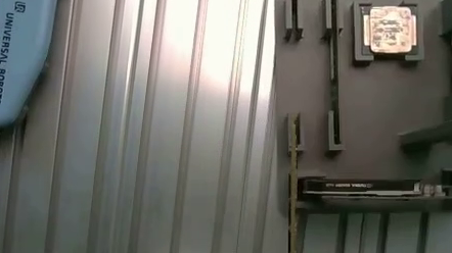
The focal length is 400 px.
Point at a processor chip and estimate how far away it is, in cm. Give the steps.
Pixel: (392, 24)
Edge pixels: (392, 6), (392, 53)
Apparent size = 53 - 6 = 47 px
Physical size: about 4.4 cm
Distance = focal length * physical size / apparent size = 400 * 4.4 / 47 = 37.4 cm
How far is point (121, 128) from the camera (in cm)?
38.0
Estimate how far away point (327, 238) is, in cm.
38.9
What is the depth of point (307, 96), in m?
0.378
